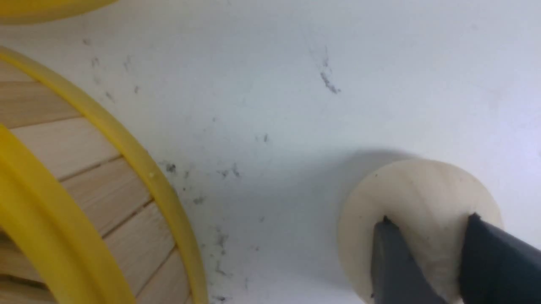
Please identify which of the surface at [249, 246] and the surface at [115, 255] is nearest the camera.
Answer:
the surface at [115, 255]
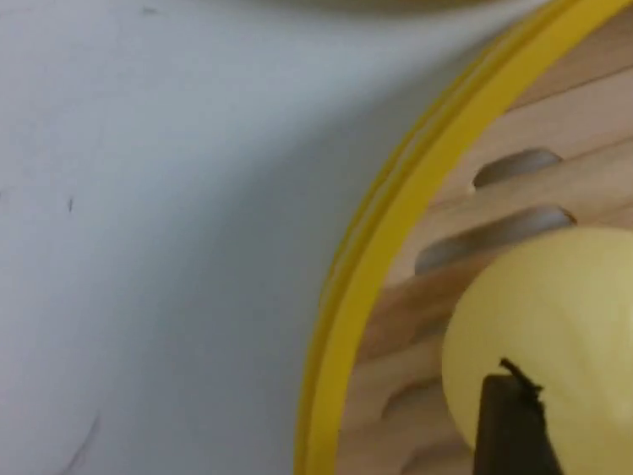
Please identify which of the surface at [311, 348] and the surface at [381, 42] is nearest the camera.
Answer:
the surface at [311, 348]
